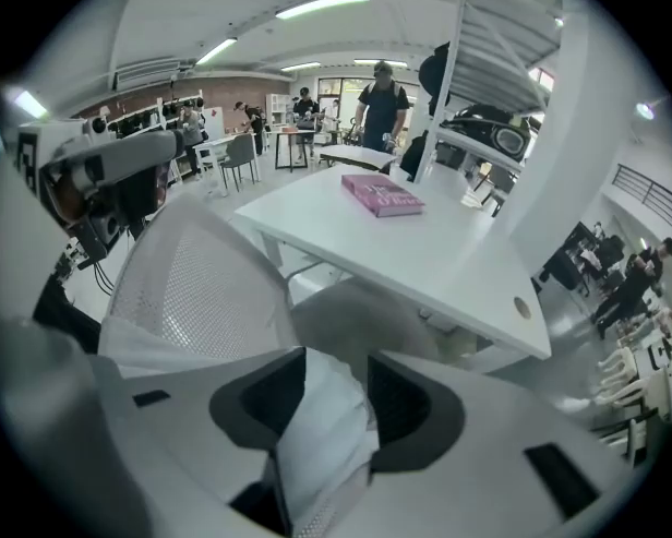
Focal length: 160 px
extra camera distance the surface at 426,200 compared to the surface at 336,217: 138mm
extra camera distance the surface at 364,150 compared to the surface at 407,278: 1349mm
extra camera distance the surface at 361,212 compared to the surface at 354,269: 111mm
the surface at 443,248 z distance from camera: 348mm
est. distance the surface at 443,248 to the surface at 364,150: 1834mm
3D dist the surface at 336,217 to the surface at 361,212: 75mm
